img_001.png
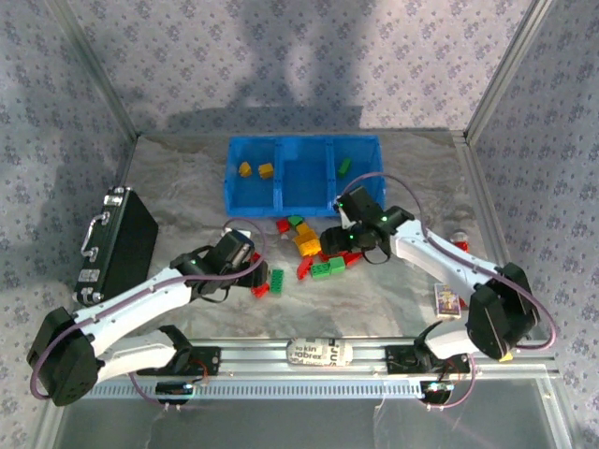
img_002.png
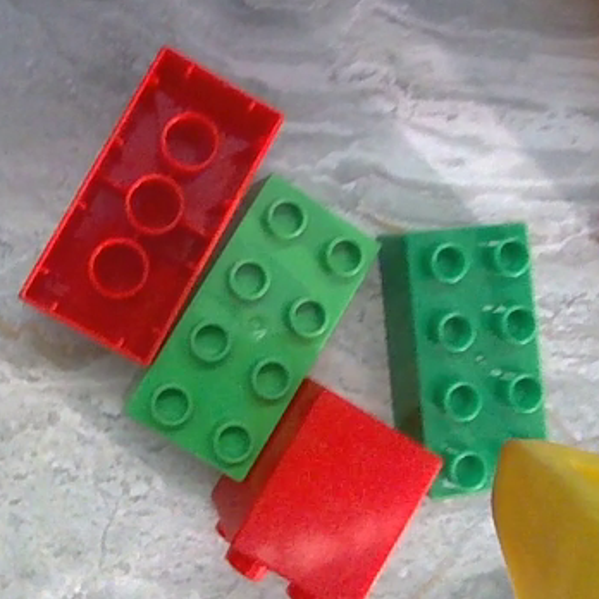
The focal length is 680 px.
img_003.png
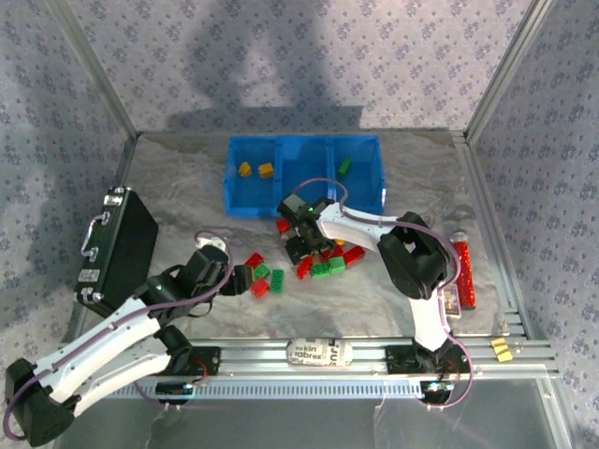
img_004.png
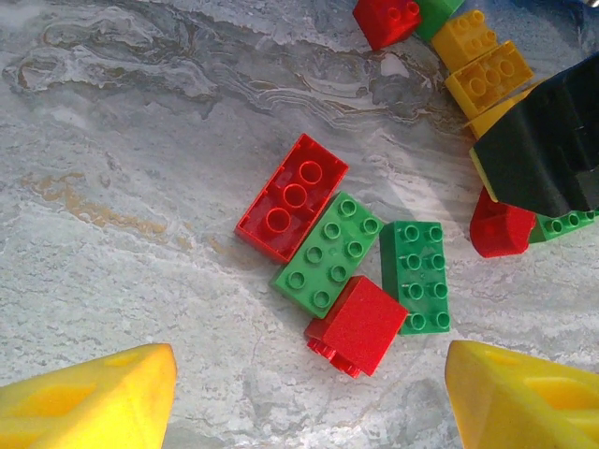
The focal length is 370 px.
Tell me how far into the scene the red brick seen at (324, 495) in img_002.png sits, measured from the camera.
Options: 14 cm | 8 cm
14 cm

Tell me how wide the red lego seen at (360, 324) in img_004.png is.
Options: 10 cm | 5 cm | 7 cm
5 cm

